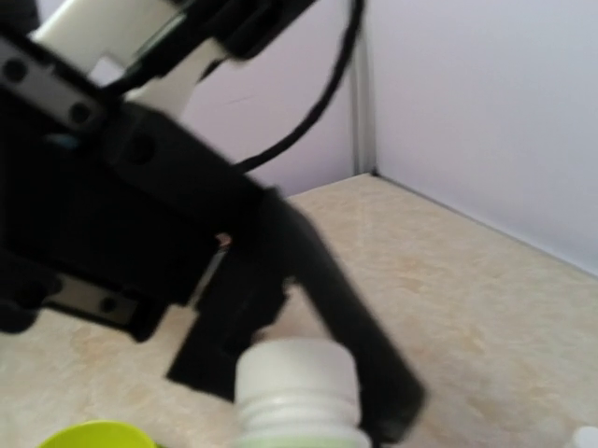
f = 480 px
[request] what depth is point x=16, y=29 at
[A] 66 millimeters
[B] 101 millimeters
[C] 27 millimeters
[D] 42 millimeters
[reply] B
[request] Point x=527, y=178 is how far from the camera?
[A] 645 millimeters
[B] 1143 millimeters
[reply] A
[request] Tell me the distance between point x=257, y=64 and point x=328, y=121.
[A] 189 millimeters
[B] 282 millimeters
[reply] A
[request] What's the length of the vector from point x=16, y=29 to point x=527, y=178?
[A] 2193 millimeters
[B] 677 millimeters
[C] 1219 millimeters
[reply] B
[request] Point x=328, y=121 is how far from the camera?
[A] 585 millimeters
[B] 901 millimeters
[reply] B
